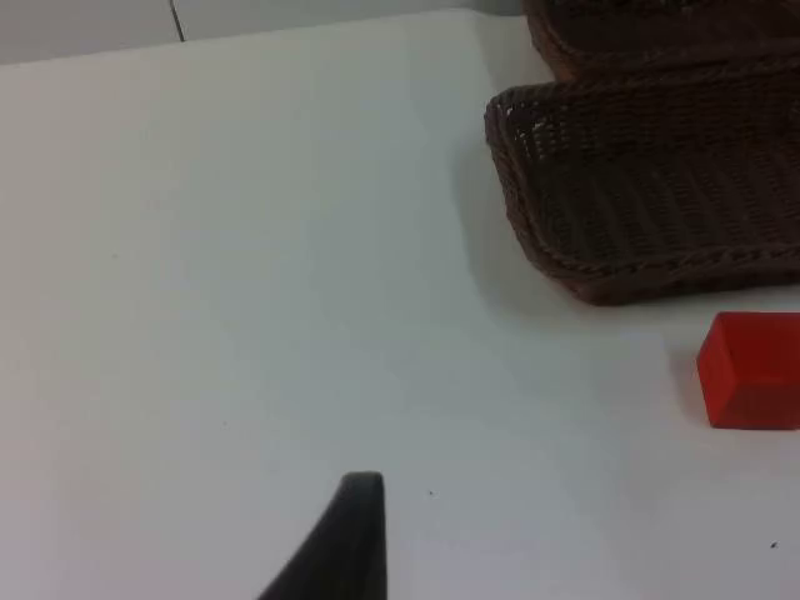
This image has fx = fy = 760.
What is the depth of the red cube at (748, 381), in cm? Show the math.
True size ≈ 6.6 cm
Edges: (748, 313), (748, 429)
Apparent size = 429 - 313 = 116 px
Distance = focal length * true size / apparent size = 760 * 6.6 / 116 = 43.2 cm
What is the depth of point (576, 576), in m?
0.394
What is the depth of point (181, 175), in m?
0.607
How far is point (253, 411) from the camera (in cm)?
46.4
